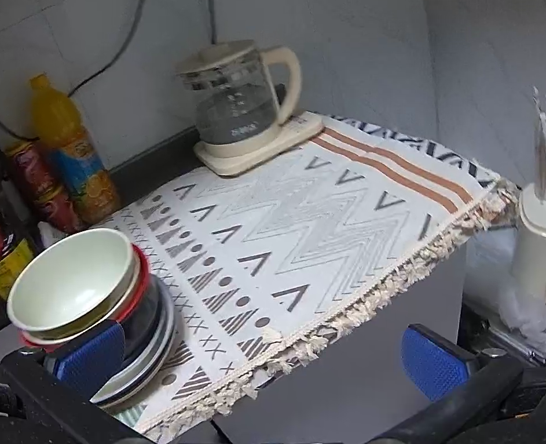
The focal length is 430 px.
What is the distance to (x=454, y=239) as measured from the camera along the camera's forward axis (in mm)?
533

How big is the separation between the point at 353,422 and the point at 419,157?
0.441m

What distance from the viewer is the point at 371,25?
1.019 metres

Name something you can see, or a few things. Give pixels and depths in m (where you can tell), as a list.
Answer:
- pale green bowl (72,282): 0.461 m
- glass kettle (243,99)
- patterned cloth (307,244): 0.553 m

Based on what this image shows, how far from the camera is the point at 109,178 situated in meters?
0.732

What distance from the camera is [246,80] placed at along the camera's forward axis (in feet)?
2.236

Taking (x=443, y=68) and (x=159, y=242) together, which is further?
(x=443, y=68)

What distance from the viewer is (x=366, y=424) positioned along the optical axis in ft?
2.216

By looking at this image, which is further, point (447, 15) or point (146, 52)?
point (447, 15)

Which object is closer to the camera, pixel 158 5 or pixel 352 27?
pixel 158 5

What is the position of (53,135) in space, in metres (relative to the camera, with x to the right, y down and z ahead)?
(-0.359, -0.142, 0.633)

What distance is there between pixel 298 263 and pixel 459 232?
221mm

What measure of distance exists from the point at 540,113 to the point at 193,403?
82.8 cm

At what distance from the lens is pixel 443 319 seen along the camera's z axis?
0.714 m

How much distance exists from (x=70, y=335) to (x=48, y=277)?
122mm

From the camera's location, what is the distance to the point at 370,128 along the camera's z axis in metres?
0.758

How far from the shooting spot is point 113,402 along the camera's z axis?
392 millimetres

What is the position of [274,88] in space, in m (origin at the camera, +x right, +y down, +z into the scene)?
(0.003, -0.245, 0.772)
